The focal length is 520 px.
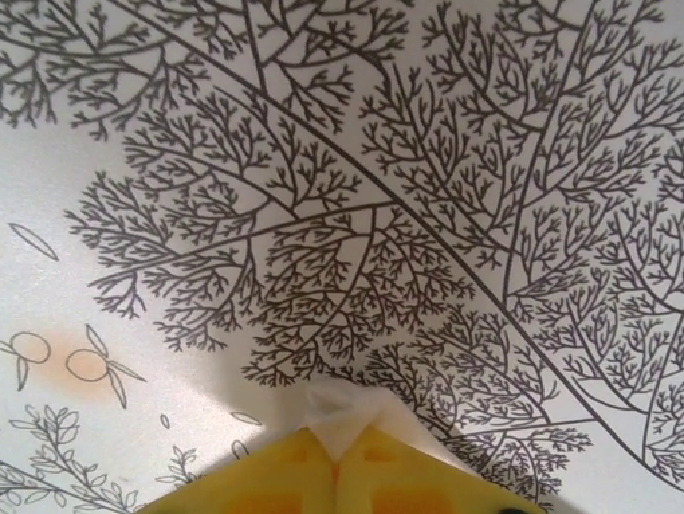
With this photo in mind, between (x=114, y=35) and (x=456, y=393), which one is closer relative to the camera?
(x=114, y=35)

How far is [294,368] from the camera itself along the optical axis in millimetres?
89

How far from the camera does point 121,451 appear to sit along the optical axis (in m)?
0.094

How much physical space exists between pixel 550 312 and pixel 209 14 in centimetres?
6.8

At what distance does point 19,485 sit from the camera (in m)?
0.096

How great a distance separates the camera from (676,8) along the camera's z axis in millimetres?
67

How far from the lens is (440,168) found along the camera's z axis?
0.074 m

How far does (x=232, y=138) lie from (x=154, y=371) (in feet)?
0.138

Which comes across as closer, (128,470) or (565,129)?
(565,129)

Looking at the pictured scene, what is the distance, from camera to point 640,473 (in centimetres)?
10.9

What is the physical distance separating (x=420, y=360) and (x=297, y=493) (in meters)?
0.031

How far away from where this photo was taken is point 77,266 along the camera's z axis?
7.6cm

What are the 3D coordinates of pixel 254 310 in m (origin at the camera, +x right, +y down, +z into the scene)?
(-0.014, 0.009, 0.082)

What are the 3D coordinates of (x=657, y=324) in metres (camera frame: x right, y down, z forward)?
(0.054, 0.012, 0.091)

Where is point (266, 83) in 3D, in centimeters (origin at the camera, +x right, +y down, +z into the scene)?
(-1.0, -2.2, 6.7)

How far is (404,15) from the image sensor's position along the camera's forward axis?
2.54 inches

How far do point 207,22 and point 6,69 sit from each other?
26 mm

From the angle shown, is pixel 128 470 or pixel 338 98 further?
pixel 128 470

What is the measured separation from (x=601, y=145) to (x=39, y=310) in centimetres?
8.7

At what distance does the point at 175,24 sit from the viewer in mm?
63

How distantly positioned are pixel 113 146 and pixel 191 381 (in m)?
0.041
